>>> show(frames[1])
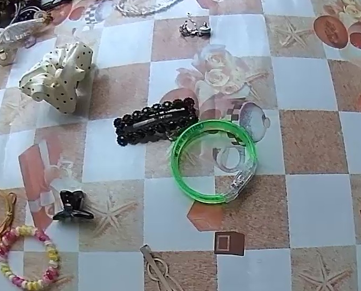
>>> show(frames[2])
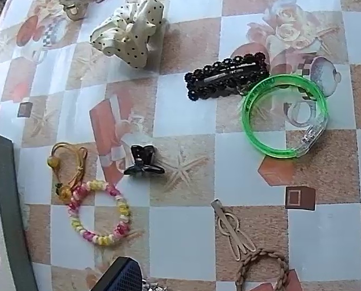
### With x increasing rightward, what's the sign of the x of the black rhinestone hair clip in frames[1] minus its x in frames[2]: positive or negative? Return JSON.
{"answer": "negative"}

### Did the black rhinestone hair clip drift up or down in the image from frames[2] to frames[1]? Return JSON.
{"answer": "down"}

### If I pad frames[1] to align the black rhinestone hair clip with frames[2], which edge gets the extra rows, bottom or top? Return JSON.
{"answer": "bottom"}

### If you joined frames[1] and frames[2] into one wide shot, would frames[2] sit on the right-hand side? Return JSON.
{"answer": "no"}

